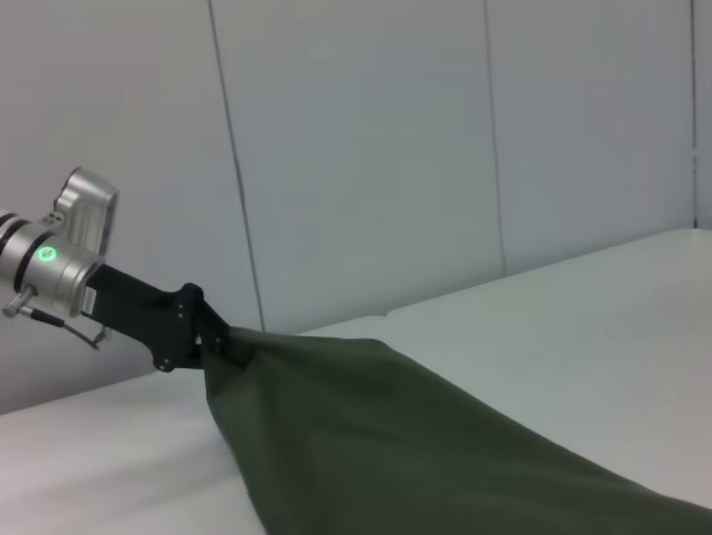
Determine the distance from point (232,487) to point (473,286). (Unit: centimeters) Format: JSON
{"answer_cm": 60.2}
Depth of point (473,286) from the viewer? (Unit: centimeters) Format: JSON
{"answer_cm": 110.6}
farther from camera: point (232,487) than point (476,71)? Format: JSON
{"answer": false}
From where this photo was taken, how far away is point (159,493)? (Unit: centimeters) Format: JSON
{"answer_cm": 59.5}
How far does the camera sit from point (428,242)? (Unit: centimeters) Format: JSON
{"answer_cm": 105.5}
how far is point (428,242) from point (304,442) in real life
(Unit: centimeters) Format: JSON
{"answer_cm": 50.8}
